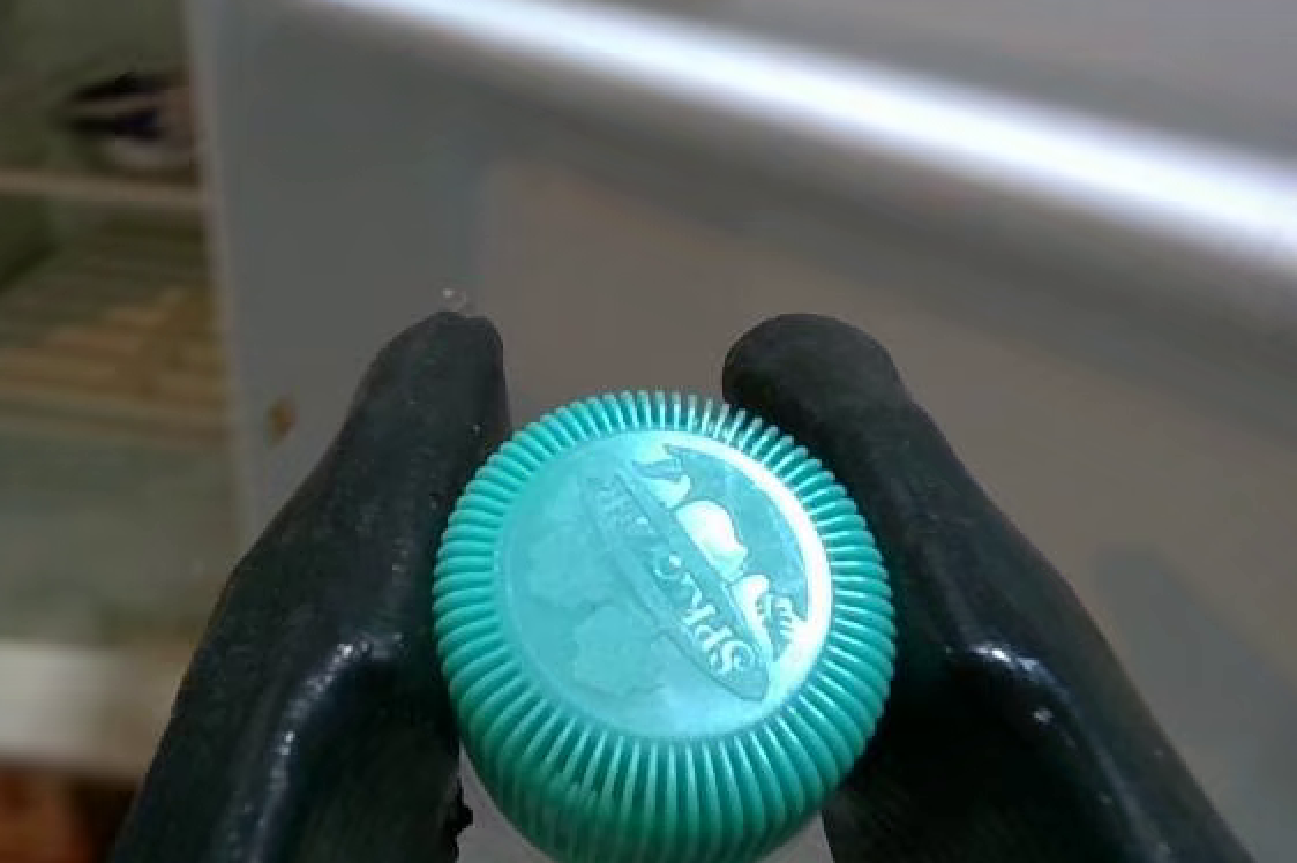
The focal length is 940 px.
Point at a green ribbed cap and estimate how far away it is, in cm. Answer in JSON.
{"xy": [663, 624], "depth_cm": 6.2}
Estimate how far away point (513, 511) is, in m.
0.07
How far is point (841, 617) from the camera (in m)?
0.06
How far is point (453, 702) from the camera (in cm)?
6.2
